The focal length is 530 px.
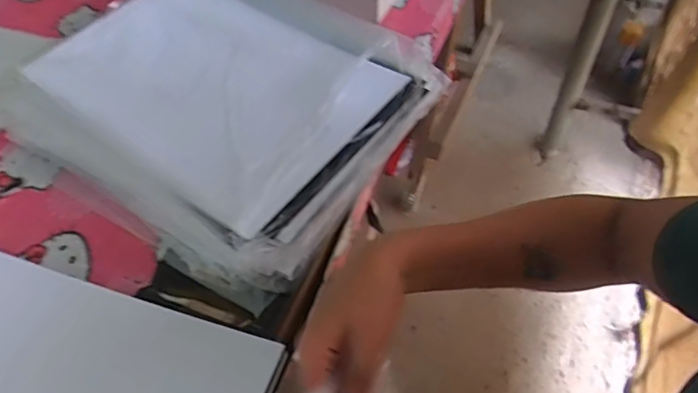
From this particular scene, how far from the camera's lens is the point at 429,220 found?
1.668 m

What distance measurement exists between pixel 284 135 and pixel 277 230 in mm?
118

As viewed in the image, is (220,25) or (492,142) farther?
(492,142)

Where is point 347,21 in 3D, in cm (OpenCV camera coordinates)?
(-0.1, -20.9, 62.5)

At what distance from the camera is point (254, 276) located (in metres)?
0.522

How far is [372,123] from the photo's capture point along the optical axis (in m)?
0.565

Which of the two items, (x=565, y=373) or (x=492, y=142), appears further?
(x=492, y=142)

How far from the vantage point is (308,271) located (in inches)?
20.84

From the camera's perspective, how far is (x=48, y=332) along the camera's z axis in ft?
1.694

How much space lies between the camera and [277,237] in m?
0.490

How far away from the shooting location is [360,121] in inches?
22.26

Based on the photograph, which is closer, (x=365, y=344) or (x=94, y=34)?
(x=365, y=344)

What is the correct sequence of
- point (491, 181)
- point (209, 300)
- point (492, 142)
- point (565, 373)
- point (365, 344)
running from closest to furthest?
point (365, 344)
point (209, 300)
point (565, 373)
point (491, 181)
point (492, 142)

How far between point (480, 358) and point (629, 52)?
1.603 metres

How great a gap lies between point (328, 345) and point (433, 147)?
121.1 cm

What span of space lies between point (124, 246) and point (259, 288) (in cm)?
15.9

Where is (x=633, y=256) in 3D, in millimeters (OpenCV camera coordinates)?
(227, 48, 417)

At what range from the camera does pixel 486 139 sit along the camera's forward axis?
74.54 inches

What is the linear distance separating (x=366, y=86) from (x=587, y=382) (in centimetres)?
114.4

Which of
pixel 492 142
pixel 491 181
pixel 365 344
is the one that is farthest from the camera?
pixel 492 142

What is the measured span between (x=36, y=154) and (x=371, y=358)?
48.4cm

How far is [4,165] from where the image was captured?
638 millimetres

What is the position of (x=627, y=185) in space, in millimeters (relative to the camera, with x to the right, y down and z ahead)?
(954, -37, 1781)
